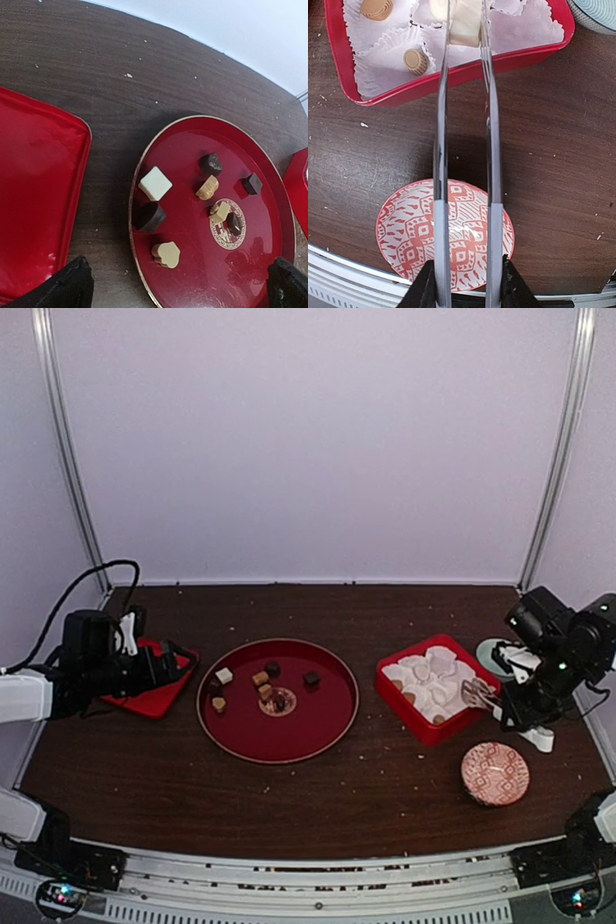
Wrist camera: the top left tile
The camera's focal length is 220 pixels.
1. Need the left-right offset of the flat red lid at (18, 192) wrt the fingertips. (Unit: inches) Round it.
Left 6 inches.
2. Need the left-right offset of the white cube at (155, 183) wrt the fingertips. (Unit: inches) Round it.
Left 1 inch.
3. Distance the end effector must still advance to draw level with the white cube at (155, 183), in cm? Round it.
13 centimetres.
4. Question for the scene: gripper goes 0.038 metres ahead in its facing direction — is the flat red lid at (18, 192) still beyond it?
Yes.
